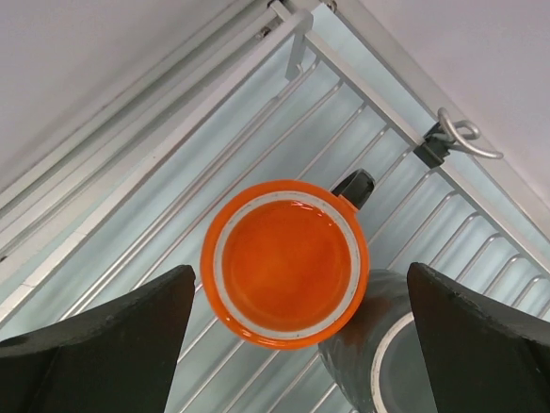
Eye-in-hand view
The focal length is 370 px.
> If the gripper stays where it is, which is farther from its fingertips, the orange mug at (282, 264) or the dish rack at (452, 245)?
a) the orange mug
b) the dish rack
b
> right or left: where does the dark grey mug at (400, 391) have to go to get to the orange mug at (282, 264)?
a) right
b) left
b
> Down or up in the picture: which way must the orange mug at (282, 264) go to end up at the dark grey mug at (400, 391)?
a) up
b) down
b
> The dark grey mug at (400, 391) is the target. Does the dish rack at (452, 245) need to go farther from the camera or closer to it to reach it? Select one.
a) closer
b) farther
a
